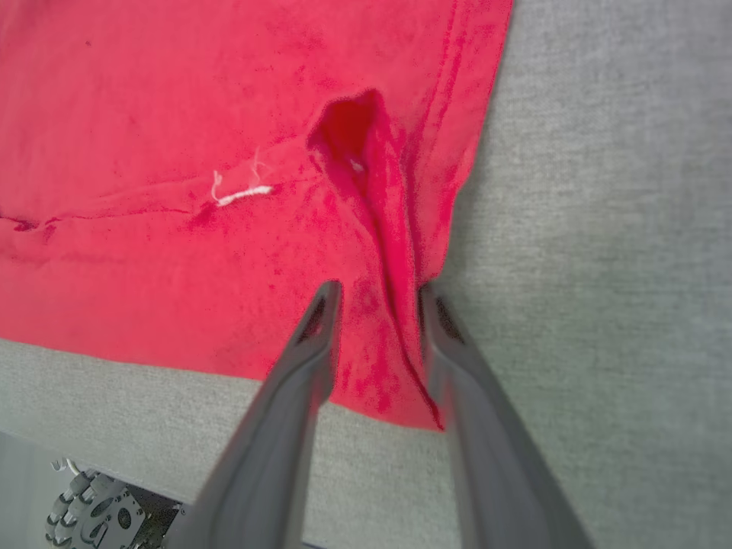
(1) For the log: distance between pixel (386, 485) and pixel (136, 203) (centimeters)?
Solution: It's about 16.5 cm.
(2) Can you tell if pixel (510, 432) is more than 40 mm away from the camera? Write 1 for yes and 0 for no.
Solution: 1
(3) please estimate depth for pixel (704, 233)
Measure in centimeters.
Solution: Roughly 9.6 cm from the viewpoint.
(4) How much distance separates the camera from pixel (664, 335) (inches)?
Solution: Looks like 3.9 in.
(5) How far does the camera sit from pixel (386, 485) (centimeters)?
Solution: Close to 13.3 cm.
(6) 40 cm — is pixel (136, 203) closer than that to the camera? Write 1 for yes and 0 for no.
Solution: 1
